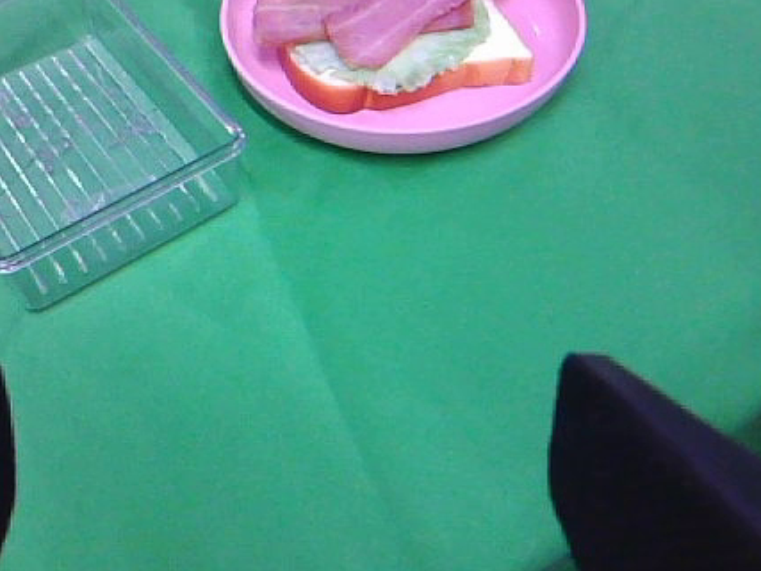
| measured fingertip distance to the bacon @ (375, 27) | 399 mm |
